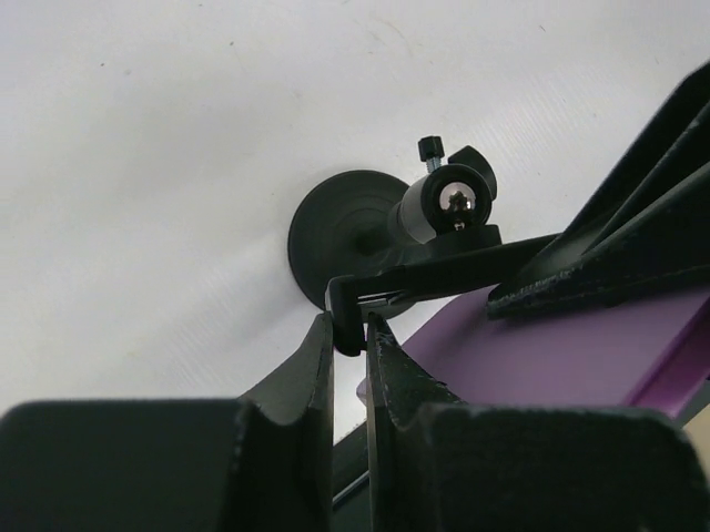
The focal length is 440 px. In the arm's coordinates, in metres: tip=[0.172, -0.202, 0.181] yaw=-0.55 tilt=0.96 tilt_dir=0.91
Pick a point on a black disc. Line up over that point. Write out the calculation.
Black disc: at (351, 204)
Spot straight below the gripper: (321, 311)
Error right in the picture ≈ 0.021 m
Error up in the picture ≈ 0.077 m
Picture right, in the arm's axes = (cos(yaw), sin(yaw)) = (cos(-0.55), sin(-0.55)) = (0.853, -0.523)
Picture up, in the arm's axes = (-sin(yaw), cos(yaw)) = (0.523, 0.853)
Move = error right × picture right + error up × picture up = 0.021 × (0.853, -0.523) + 0.077 × (0.523, 0.853) = (0.058, 0.055) m
New position = tip + move = (0.172, -0.202) + (0.058, 0.055) = (0.230, -0.147) m
Distance to move = √(0.058² + 0.055²) = 0.080 m
Lined up before the move (within 0.02 m)? 0.080 ≥ 0.02, so no
